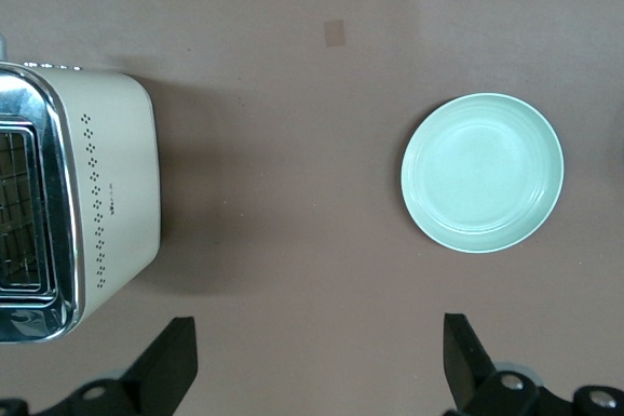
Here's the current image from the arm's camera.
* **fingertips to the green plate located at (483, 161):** 0.40 meters
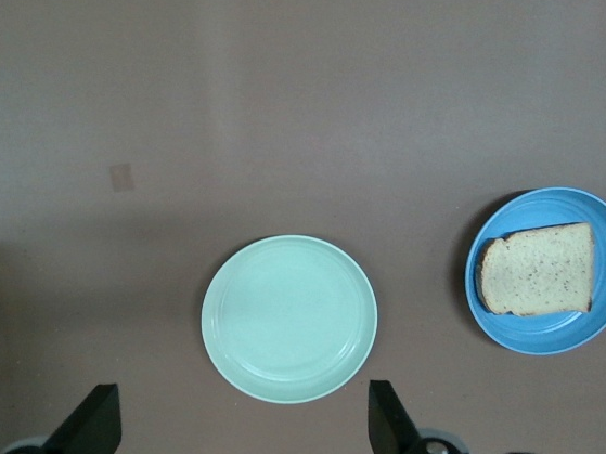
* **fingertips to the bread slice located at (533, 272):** 0.45 meters
